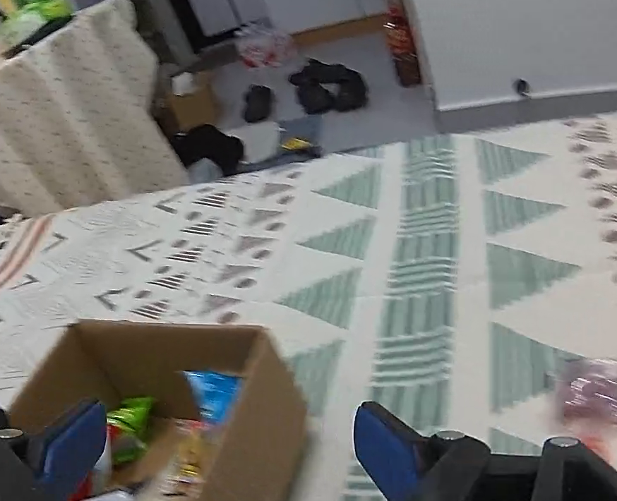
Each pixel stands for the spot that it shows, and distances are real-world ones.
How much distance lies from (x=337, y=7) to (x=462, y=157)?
88.21 inches

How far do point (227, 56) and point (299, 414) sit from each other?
2.873m

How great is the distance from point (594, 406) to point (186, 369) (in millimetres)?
249

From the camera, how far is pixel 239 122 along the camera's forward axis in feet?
6.645

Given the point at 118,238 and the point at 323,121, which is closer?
the point at 118,238

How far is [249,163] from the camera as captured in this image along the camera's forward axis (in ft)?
5.629

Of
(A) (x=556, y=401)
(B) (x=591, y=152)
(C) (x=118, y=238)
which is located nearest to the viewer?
(A) (x=556, y=401)

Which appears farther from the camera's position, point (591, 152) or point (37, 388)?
point (591, 152)

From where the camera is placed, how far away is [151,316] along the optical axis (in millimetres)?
486

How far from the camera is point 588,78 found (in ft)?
4.319

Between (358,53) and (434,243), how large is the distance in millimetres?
2049

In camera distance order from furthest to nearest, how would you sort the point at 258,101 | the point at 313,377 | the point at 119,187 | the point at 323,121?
the point at 258,101
the point at 323,121
the point at 119,187
the point at 313,377

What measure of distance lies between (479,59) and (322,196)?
1066 mm

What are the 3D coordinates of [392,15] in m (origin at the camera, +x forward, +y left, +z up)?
(1.724, -0.320, 0.827)

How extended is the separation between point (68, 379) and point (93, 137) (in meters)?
0.642

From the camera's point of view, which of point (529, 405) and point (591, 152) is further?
point (591, 152)

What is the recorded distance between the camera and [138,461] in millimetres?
327

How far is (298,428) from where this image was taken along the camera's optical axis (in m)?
0.290

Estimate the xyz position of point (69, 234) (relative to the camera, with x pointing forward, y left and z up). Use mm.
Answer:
(687, 334, 25)

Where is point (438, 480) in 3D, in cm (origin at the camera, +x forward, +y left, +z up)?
(7.8, -2.2, -3.7)

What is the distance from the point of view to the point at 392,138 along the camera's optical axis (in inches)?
61.93

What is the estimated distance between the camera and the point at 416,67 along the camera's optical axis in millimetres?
1754

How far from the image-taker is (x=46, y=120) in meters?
0.825
